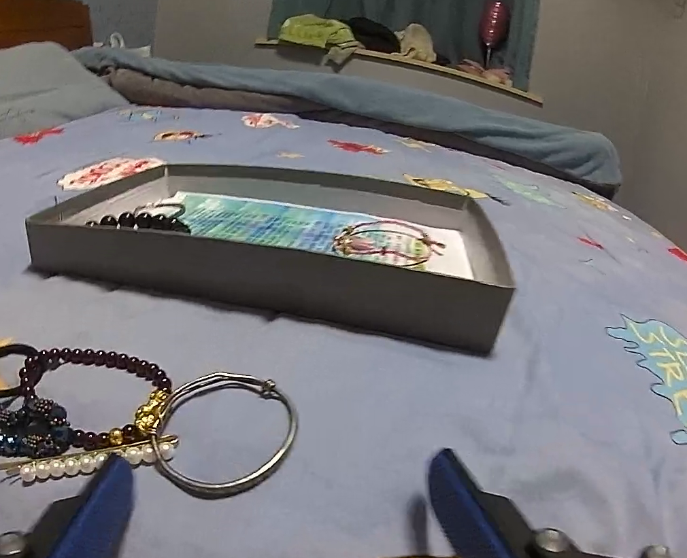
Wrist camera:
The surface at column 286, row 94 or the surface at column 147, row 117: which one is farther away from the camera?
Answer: the surface at column 286, row 94
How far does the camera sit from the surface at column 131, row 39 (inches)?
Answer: approx. 73.0 in
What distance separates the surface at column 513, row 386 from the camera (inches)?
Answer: approx. 7.0 in
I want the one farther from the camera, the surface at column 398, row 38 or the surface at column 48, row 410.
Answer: the surface at column 398, row 38
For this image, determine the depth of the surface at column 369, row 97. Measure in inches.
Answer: approx. 46.2 in
